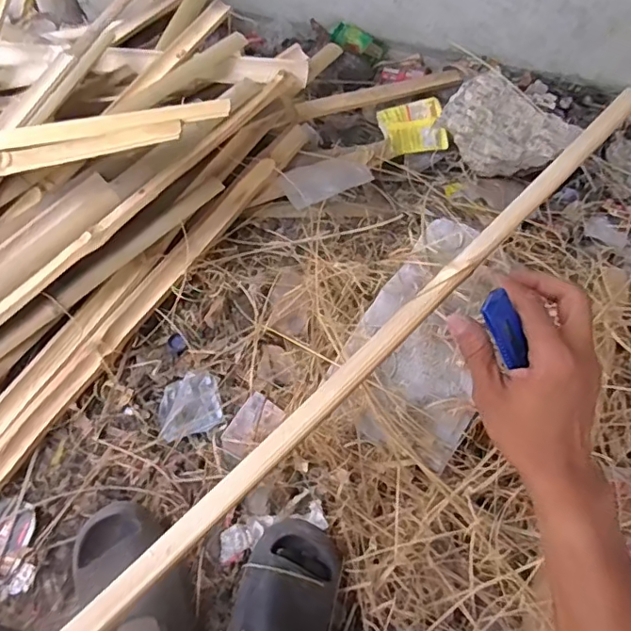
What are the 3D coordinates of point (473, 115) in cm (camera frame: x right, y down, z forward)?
(27.7, -35.2, 94.3)

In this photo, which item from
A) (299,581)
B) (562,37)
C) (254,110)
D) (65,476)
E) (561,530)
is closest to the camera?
(561,530)

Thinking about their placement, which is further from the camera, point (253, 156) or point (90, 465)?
point (253, 156)

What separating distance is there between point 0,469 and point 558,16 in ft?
3.767

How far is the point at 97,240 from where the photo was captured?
764 mm

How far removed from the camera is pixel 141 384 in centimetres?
78.2

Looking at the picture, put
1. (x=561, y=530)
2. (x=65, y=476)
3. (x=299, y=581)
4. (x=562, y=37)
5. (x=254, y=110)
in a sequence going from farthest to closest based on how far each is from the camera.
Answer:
(x=562, y=37) > (x=254, y=110) > (x=65, y=476) > (x=299, y=581) > (x=561, y=530)

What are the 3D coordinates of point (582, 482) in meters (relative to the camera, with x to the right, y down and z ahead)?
(0.177, 0.111, 0.356)

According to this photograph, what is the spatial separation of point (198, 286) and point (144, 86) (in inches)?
12.97

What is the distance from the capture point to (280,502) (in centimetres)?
72.2

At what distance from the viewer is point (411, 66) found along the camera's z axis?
1097 mm

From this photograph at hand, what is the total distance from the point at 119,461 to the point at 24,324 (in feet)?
0.751

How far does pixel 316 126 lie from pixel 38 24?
0.621 meters

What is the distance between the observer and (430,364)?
723 millimetres

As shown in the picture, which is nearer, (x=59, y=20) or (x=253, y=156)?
(x=253, y=156)

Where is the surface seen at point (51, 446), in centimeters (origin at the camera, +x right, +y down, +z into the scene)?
(-36.1, 17.9, 73.3)

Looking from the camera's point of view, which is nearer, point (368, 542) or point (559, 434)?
point (559, 434)

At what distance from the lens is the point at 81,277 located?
0.773 m

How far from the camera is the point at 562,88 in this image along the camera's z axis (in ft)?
3.416

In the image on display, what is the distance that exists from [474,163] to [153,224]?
22.56 inches

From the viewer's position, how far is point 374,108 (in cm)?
105.7

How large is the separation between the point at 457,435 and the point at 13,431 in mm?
588

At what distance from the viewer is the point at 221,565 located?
68.9 centimetres
